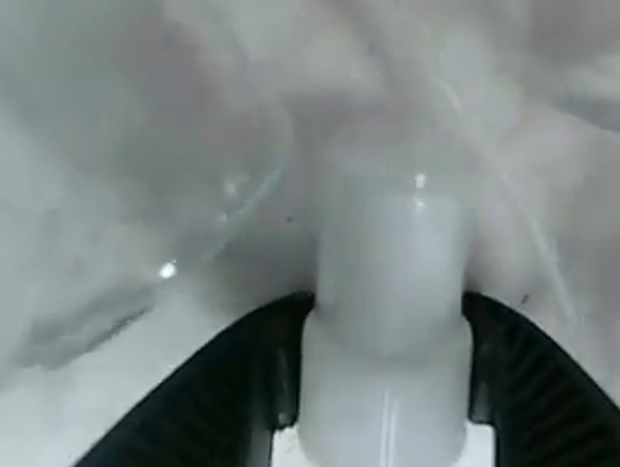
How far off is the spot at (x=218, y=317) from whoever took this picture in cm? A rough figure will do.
around 13 cm

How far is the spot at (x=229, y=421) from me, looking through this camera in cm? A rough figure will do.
around 11 cm

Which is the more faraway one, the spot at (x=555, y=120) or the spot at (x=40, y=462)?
the spot at (x=40, y=462)

